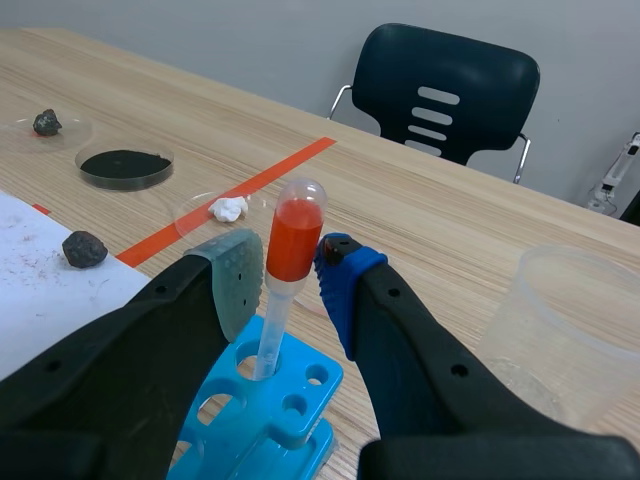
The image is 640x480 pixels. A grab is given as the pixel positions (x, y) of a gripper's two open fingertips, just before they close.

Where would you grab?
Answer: [[46, 256], [126, 255]]

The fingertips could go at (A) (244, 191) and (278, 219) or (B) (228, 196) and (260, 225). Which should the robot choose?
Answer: B

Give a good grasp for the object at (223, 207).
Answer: [[197, 228], [260, 200]]

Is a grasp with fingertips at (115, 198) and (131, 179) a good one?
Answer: Yes

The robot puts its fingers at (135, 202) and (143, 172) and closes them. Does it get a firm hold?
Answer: Yes

